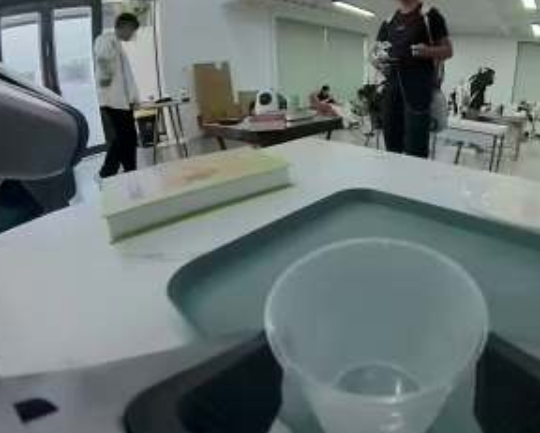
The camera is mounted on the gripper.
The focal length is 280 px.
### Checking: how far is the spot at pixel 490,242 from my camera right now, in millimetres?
206 mm.

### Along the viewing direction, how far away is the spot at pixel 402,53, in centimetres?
146.8 cm.

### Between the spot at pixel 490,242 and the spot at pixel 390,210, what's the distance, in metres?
0.116 m.

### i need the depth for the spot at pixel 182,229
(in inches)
12.8 in.

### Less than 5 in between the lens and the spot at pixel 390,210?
No.

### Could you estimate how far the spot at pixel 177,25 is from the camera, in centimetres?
446.3 cm.

